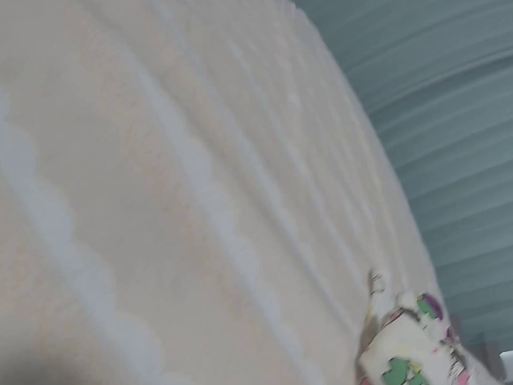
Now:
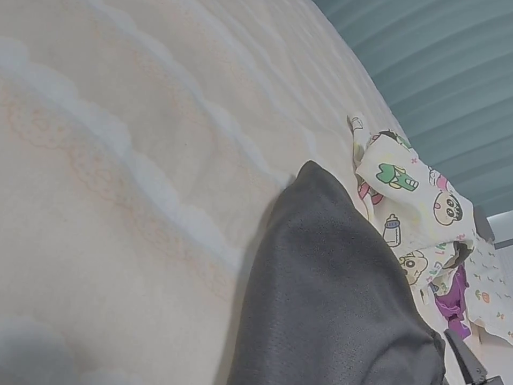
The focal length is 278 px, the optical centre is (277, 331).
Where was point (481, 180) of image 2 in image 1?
[502, 316]
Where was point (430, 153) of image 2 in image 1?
[455, 283]
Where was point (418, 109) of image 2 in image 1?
[450, 238]
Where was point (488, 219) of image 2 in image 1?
[502, 355]
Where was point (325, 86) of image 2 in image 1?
[351, 230]
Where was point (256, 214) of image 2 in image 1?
out of view
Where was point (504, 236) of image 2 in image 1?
out of view
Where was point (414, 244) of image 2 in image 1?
out of view
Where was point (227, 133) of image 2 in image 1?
out of view
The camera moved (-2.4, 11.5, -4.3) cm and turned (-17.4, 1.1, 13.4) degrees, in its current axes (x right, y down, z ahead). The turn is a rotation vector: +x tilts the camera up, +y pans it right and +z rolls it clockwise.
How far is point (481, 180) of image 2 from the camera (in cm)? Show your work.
Match in image 1: (502, 316)
Lens distortion: too large to triangulate
Depth by eye ~ 137.7 cm
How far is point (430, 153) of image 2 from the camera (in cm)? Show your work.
Match in image 1: (455, 283)
Lens distortion: too large to triangulate
Depth by eye ~ 134.0 cm
